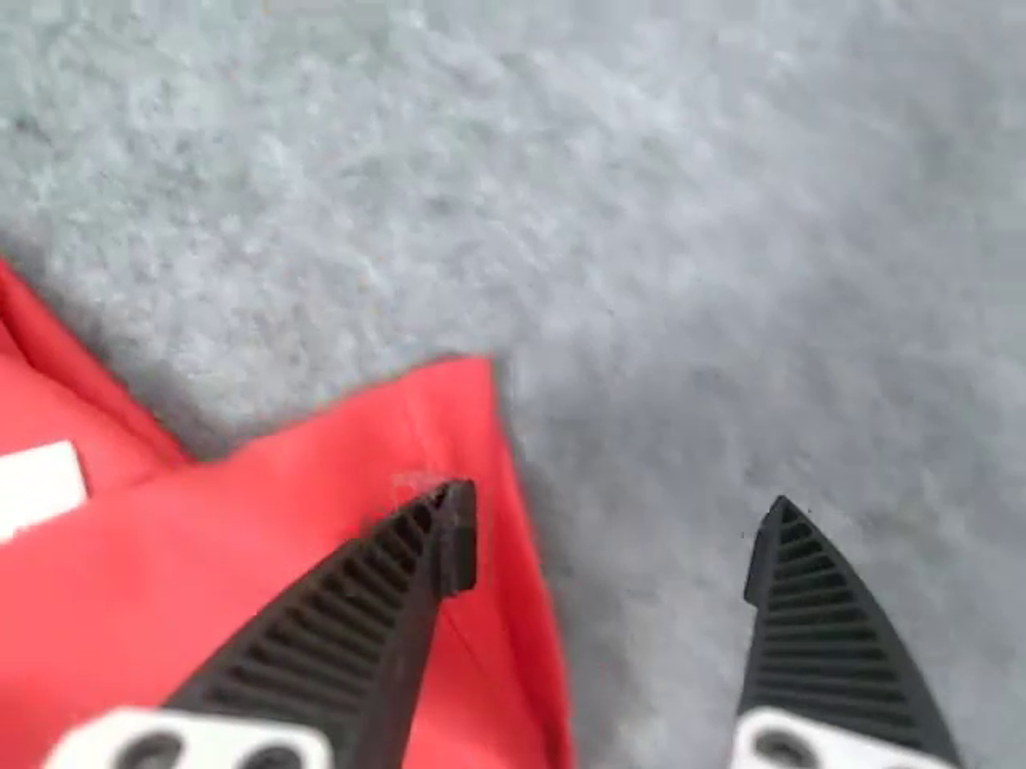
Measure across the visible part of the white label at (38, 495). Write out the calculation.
Actual span: about 1.3 cm
Opposite edges: (27, 451), (44, 519)
Span in the image = sqrt((44 - 27)^2 + (519 - 451)^2) = 70 px
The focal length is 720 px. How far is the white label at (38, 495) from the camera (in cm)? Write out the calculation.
Depth = focal length * actual span / span in the image = 720 * 1.3 / 70 = 13.4 cm
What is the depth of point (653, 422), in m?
0.145
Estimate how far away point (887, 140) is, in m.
0.139
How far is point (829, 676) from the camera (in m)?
0.085
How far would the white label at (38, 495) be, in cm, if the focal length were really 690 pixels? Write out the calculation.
Depth = focal length * actual span / span in the image = 690 * 1.3 / 70 = 12.8 cm
